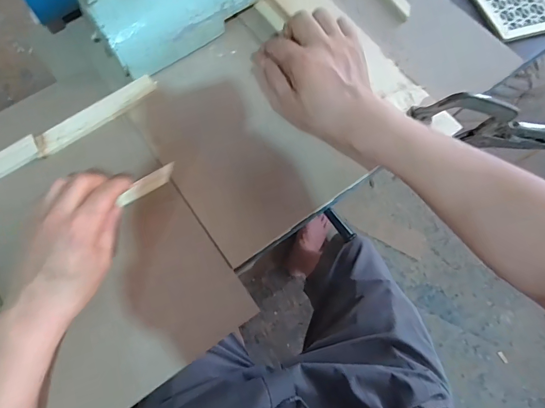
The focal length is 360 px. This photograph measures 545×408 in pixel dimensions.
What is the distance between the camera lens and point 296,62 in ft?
1.211

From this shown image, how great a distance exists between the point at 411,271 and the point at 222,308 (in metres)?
1.026

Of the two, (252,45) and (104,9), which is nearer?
(104,9)

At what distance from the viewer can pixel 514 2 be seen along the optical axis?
1.845ft

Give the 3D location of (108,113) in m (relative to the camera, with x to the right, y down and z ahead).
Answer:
(-0.209, -0.116, 0.427)

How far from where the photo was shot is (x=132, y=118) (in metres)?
0.429

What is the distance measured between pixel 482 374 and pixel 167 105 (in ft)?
4.093

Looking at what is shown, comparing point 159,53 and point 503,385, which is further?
point 503,385

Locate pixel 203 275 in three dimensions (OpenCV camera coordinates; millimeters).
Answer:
(-79, 78, 395)

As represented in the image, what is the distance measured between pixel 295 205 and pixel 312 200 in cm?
2.1

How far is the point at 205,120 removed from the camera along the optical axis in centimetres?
44.1

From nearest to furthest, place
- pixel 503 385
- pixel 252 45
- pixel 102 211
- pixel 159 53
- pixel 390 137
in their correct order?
pixel 102 211, pixel 390 137, pixel 159 53, pixel 252 45, pixel 503 385

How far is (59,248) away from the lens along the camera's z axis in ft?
0.951

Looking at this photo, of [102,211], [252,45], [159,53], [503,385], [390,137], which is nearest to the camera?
[102,211]

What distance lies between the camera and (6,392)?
25.5 cm

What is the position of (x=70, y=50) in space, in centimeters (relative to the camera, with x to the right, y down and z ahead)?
(-28.9, -22.0, 46.5)

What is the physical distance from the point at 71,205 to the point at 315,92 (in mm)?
266

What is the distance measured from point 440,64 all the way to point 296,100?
0.251 m

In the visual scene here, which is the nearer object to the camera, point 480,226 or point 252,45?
point 480,226

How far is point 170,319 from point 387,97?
0.361 meters

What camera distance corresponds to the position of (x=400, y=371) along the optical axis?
53.9 centimetres

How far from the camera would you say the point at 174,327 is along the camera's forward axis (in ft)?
1.228

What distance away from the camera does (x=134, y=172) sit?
1.331ft
